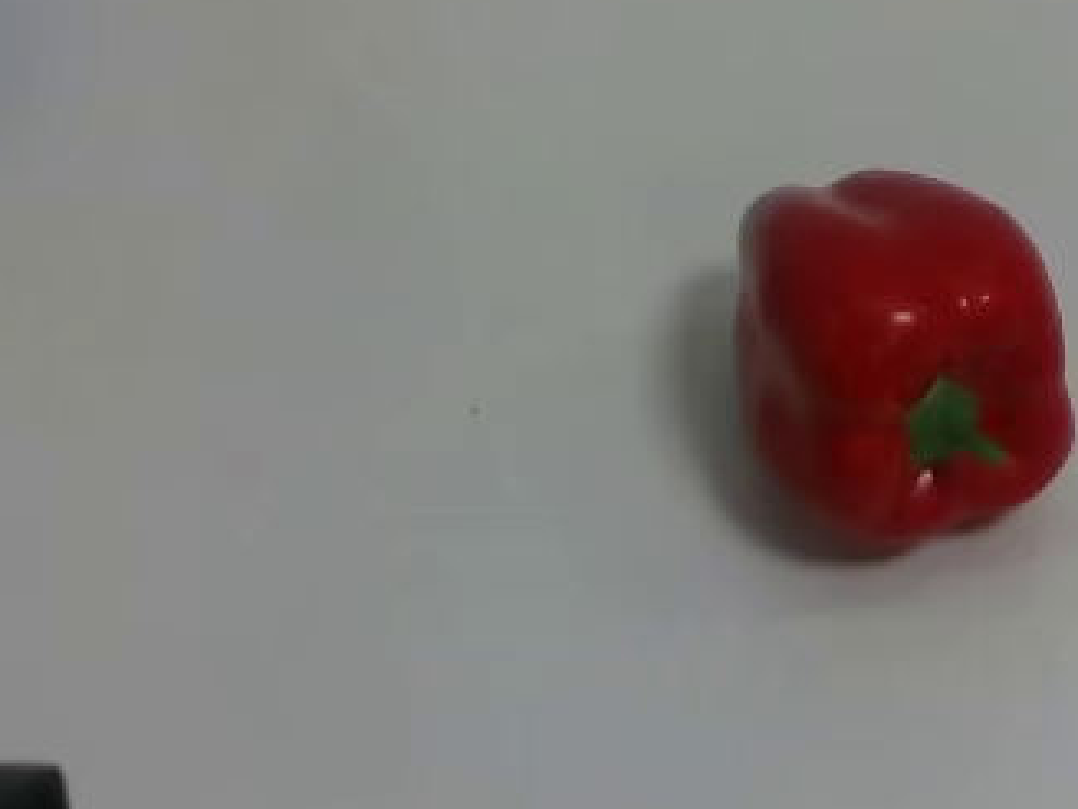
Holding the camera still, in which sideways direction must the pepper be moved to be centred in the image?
left
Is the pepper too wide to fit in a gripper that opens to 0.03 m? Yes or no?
yes
